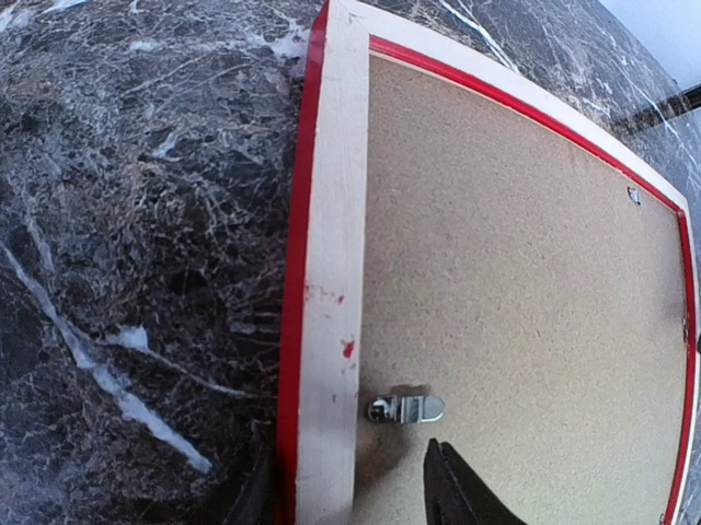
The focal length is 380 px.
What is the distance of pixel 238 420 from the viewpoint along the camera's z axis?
3.76 inches

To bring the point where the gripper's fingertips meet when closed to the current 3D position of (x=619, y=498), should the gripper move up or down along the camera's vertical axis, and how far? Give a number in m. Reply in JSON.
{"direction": "down", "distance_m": 0.085}

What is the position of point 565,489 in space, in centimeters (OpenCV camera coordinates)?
(10.3, 10.3, 12.9)

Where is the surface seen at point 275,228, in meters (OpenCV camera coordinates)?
(-0.019, -0.010, 0.108)

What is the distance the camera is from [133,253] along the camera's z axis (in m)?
0.091

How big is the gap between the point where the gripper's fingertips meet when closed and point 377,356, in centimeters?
3.1

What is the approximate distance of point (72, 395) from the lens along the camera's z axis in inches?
3.09

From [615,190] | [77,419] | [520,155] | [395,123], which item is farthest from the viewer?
[615,190]

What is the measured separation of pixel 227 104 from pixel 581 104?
0.222m

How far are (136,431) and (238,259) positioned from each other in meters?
0.056

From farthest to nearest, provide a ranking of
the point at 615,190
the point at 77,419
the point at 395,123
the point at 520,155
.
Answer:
1. the point at 615,190
2. the point at 520,155
3. the point at 395,123
4. the point at 77,419

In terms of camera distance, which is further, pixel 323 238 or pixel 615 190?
pixel 615 190

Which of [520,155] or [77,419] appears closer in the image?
[77,419]

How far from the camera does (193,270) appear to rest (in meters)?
0.097

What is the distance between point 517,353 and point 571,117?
126 millimetres

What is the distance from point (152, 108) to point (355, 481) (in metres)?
0.125

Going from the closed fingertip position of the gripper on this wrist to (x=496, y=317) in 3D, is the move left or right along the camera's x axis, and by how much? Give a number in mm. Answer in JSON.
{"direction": "right", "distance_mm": 51}

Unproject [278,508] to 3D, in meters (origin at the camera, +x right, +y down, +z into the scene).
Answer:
(-0.017, 0.067, 0.087)

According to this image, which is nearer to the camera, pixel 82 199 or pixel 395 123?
pixel 82 199

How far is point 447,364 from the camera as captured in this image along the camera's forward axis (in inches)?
4.38

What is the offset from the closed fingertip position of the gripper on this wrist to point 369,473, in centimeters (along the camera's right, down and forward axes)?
(0.6, 0.6, 0.4)

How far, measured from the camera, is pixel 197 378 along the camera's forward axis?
0.093m

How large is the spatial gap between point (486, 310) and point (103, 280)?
0.118 metres

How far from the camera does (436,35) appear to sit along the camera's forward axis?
0.127 metres

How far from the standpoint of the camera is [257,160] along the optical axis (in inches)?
4.28

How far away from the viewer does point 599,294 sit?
151 mm

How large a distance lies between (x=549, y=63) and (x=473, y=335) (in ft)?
0.625
